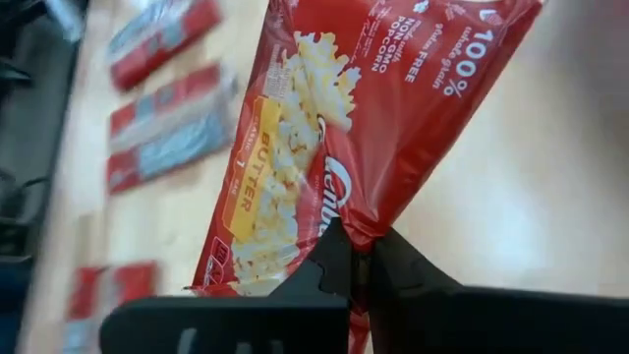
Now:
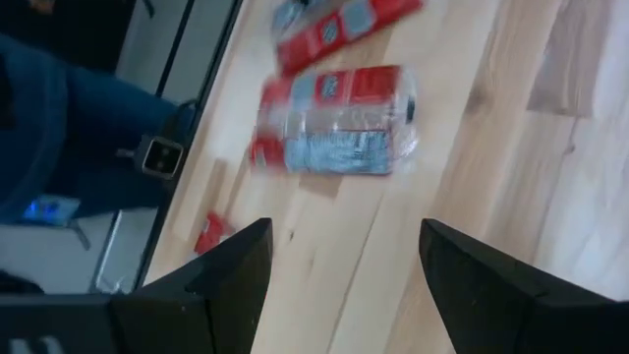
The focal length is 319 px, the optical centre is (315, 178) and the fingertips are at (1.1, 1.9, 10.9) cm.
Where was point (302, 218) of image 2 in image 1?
[177, 219]
